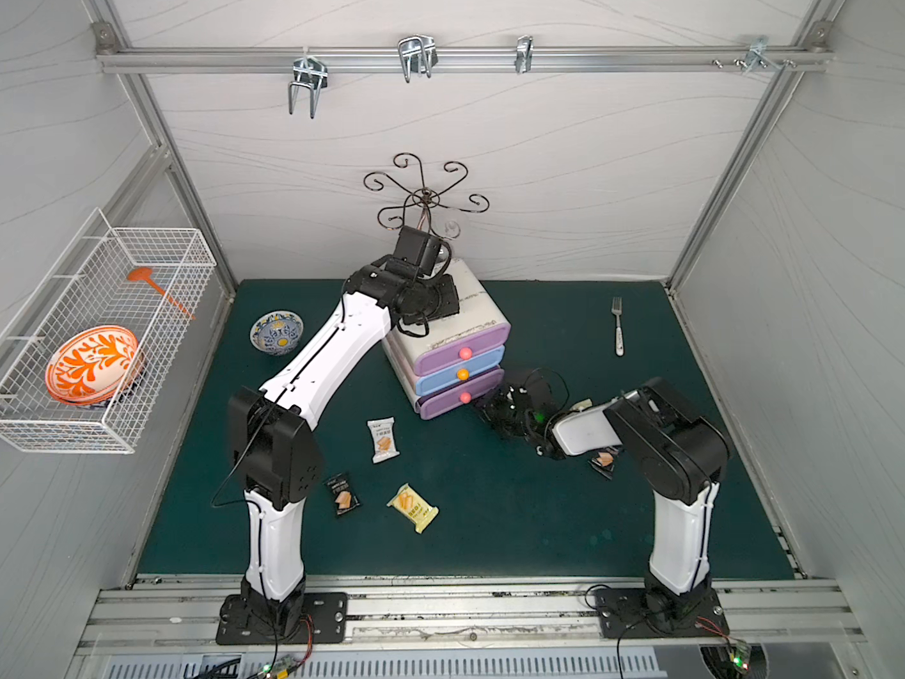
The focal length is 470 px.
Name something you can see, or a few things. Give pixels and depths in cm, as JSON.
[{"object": "yellow cookie packet", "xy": [407, 501], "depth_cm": 85.8}, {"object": "black cookie packet", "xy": [344, 501], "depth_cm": 85.7}, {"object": "white vent strip", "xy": [151, 671], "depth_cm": 70.3}, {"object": "blue patterned bowl", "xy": [270, 330], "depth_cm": 109.5}, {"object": "metal fork", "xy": [617, 301], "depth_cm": 119.8}, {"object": "orange spatula", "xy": [142, 273], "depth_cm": 79.5}]
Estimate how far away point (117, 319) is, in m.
0.737
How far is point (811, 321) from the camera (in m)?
0.832
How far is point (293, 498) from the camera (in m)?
0.514
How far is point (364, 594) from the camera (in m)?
0.782
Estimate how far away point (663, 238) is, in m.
1.170
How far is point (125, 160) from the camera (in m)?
0.852
